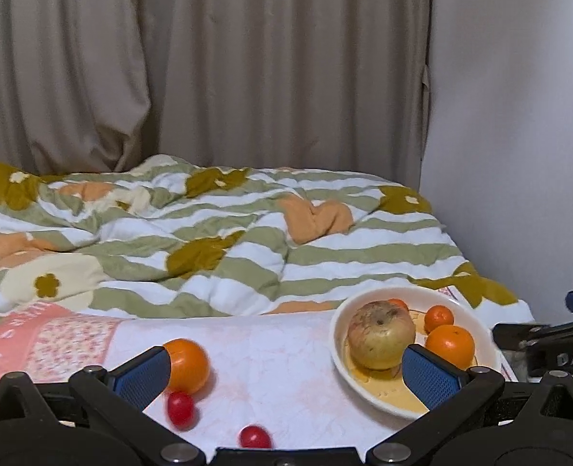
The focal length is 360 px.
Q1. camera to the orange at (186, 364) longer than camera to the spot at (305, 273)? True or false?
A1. False.

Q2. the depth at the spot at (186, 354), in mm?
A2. 320 mm.

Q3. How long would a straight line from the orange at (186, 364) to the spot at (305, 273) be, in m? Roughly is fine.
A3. 0.55 m.

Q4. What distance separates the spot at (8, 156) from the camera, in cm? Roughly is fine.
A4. 122 cm.

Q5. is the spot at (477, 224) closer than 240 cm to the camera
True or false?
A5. True.

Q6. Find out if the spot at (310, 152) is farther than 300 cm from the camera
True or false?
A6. False.

